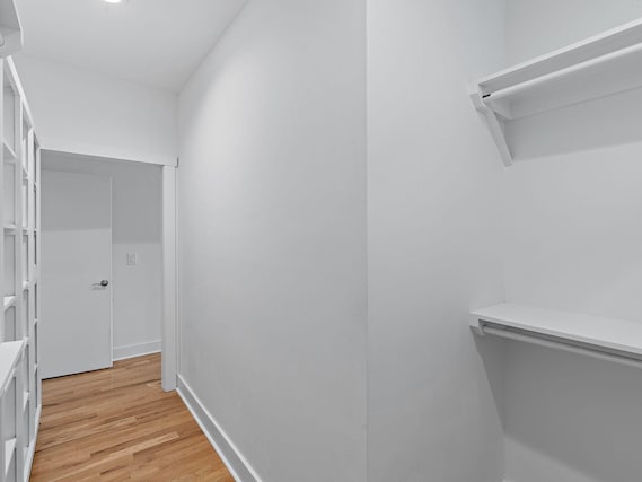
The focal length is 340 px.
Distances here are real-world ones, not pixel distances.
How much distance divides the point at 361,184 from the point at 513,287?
0.97m

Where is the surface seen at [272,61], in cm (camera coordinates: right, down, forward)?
(-22, -84, 161)

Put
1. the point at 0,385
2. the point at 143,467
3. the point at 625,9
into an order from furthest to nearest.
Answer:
1. the point at 143,467
2. the point at 625,9
3. the point at 0,385

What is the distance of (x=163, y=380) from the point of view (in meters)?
3.05

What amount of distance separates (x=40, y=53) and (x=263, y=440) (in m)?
2.94

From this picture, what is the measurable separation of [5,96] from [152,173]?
2.10 m

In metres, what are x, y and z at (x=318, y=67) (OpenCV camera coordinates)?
(-0.01, -0.65, 1.29)

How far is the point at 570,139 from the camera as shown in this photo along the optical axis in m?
1.37

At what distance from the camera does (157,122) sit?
2982 mm

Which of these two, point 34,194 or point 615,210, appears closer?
point 615,210

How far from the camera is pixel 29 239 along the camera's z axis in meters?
2.16

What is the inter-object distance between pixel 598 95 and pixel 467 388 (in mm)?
1259

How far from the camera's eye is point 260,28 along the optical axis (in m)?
1.73

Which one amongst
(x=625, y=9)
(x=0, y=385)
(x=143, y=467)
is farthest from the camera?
(x=143, y=467)

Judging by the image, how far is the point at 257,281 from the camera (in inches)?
68.9

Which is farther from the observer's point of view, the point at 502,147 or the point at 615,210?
the point at 502,147

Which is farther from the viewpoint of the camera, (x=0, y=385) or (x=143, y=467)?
(x=143, y=467)

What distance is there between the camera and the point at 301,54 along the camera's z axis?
1391 mm

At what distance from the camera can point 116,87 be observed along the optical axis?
2814mm

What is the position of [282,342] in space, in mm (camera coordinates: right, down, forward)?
(-169, 454, 1544)

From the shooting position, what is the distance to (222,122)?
85.0 inches

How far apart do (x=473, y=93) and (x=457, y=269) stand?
28.9 inches

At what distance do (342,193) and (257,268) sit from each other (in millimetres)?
751
